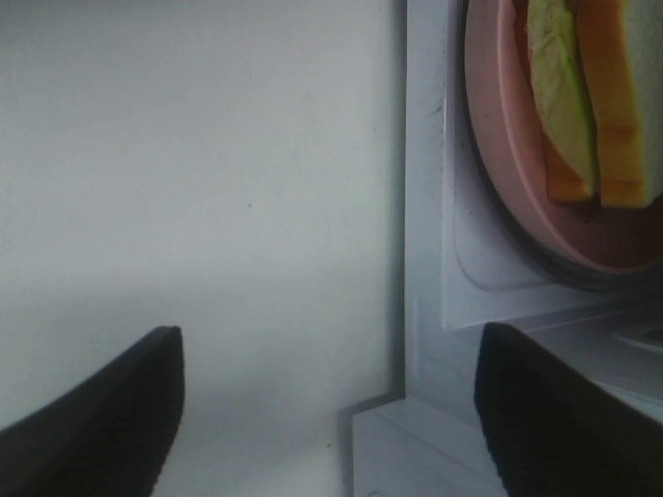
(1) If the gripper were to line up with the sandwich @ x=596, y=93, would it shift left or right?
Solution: right
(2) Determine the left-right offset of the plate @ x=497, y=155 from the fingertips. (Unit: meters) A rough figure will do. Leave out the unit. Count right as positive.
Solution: 0.07
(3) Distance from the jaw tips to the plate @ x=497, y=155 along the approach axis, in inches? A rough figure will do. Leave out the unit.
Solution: 5
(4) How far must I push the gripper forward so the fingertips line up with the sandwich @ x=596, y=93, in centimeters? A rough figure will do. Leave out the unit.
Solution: 14
